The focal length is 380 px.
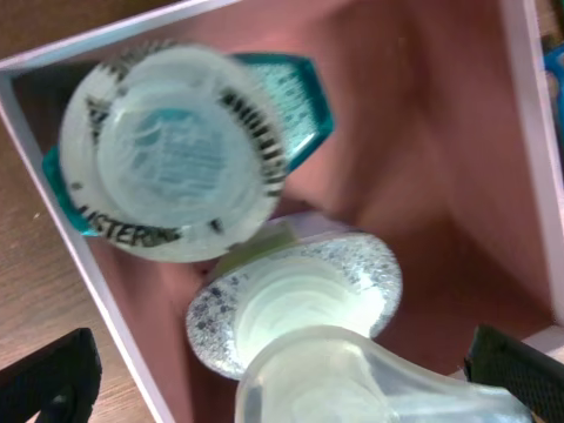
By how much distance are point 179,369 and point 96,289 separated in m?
0.079

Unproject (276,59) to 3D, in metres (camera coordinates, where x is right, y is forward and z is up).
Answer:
(-0.001, 0.095, 0.038)

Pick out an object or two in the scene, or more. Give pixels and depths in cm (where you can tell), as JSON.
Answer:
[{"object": "purple bottle", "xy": [297, 311]}, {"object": "teal mouthwash bottle", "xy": [174, 148], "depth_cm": 5.3}]

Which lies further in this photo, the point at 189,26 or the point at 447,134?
the point at 447,134

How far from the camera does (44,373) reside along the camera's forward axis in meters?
0.075

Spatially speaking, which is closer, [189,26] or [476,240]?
[189,26]

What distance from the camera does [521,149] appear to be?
0.557 feet

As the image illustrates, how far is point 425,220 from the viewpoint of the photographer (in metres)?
0.255

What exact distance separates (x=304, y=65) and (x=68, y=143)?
0.064 metres

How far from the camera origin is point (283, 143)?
2.19 inches

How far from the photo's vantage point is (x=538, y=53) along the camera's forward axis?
151 mm

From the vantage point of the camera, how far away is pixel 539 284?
0.191 m

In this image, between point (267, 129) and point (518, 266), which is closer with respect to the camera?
point (267, 129)

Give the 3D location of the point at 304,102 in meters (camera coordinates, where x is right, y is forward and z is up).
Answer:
(0.006, 0.096, 0.027)

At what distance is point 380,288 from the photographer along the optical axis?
0.514 feet

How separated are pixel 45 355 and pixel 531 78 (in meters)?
0.188

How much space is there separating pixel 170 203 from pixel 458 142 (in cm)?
20.4

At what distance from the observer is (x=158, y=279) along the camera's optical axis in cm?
22.5
